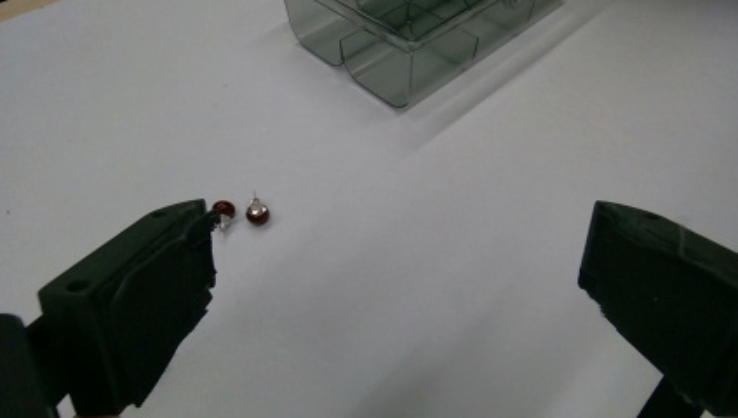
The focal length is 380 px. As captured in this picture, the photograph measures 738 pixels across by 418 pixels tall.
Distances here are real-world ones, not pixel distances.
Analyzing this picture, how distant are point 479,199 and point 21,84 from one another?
1.084ft

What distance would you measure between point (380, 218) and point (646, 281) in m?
0.130

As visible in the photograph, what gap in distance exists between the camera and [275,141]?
228 millimetres

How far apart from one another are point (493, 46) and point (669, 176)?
137mm

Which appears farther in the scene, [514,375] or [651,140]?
[651,140]

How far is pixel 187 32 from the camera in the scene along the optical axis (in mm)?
300

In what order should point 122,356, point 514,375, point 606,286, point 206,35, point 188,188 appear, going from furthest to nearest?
point 206,35 > point 188,188 > point 514,375 > point 606,286 > point 122,356

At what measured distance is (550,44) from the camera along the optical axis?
0.267m

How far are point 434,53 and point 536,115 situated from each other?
7.4 cm

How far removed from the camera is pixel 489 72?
25.3cm

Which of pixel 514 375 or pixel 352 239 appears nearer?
pixel 514 375

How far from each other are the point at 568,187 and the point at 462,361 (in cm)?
10.9

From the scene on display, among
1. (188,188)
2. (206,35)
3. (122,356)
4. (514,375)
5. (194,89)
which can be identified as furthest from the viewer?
(206,35)

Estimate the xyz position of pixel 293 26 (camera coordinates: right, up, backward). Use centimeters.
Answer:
(-5.6, 13.3, -27.5)

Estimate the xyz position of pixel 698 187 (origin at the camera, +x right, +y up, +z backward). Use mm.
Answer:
(171, 11, -195)

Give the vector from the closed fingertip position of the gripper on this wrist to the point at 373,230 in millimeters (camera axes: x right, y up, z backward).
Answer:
(-8, -9, -79)

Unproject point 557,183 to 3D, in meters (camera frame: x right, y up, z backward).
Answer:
(0.100, 0.014, -0.201)

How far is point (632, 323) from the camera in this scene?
7.8cm

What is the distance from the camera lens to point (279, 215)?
0.652 feet

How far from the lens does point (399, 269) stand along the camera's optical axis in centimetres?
17.8

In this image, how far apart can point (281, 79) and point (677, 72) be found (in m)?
0.263

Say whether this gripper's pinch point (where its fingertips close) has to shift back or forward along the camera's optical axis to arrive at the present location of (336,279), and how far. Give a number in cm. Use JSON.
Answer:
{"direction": "forward", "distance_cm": 6.5}

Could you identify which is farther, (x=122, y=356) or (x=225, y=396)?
(x=225, y=396)

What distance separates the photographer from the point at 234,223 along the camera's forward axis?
19.7 cm

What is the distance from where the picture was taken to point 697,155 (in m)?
0.206

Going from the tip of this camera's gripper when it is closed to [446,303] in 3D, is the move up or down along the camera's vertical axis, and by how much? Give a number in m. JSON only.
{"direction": "down", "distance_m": 0.040}

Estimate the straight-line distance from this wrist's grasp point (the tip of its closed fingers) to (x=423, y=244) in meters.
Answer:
0.077
